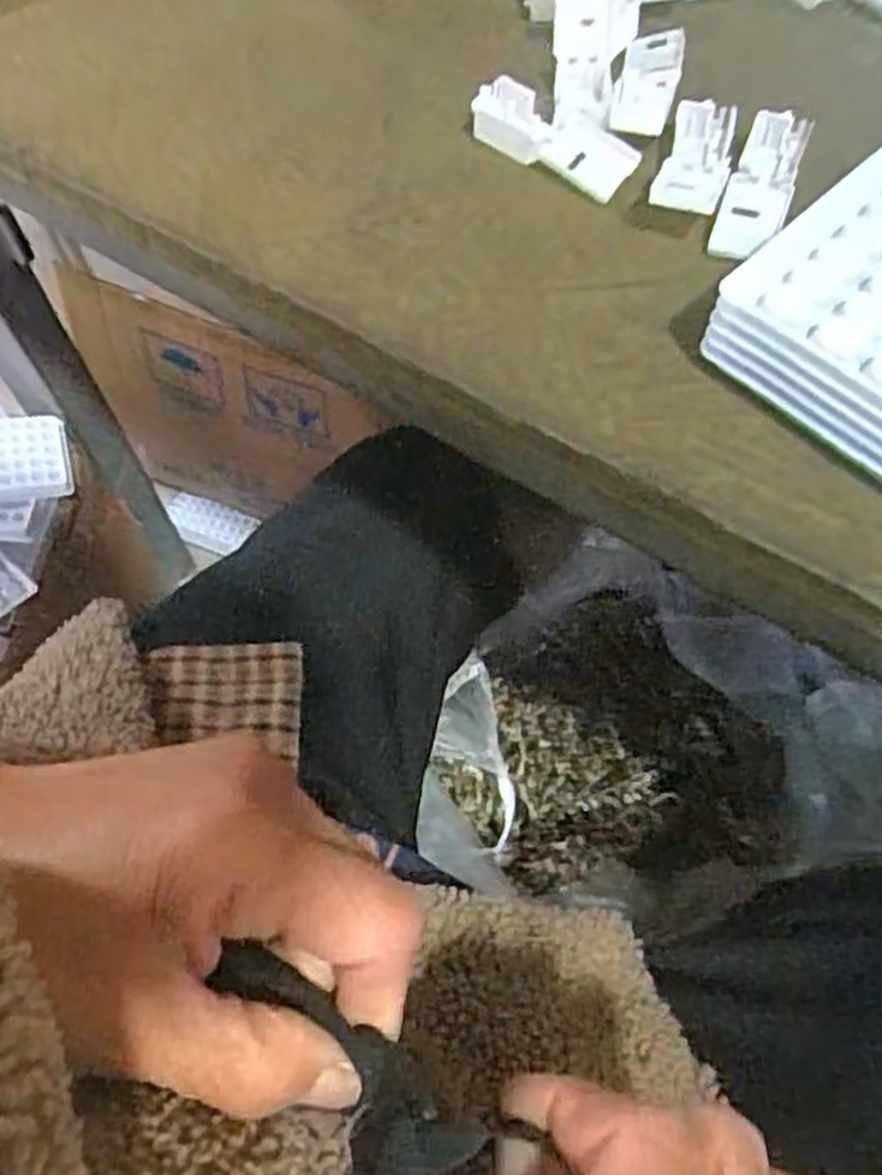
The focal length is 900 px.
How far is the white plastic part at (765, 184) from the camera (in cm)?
28.0
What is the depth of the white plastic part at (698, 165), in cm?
28.3
